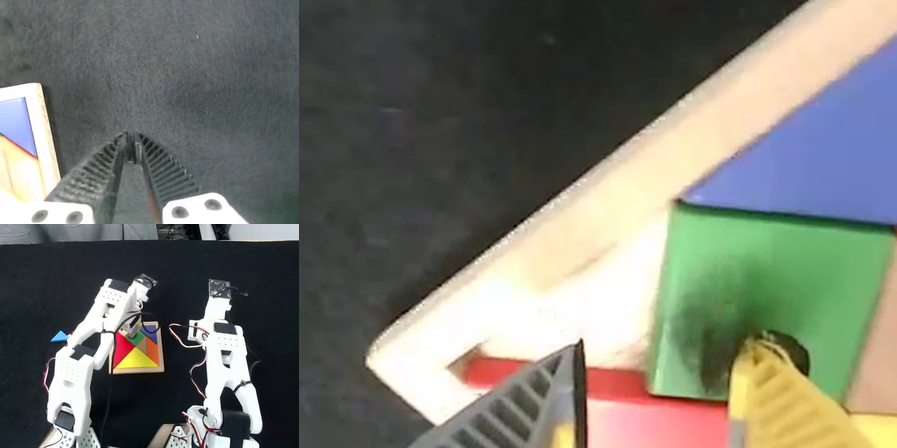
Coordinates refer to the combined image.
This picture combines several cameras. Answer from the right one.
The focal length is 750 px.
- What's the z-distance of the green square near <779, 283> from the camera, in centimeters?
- That's 11.8 centimeters.
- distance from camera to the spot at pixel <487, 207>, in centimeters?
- The camera is 11.8 centimeters from the spot at pixel <487, 207>.
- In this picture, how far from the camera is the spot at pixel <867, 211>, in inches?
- Roughly 4.4 inches.
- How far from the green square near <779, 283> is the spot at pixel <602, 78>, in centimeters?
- I get 4.3 centimeters.
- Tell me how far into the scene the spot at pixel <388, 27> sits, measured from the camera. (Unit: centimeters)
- It's 10.4 centimeters away.
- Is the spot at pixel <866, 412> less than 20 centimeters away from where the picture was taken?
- yes
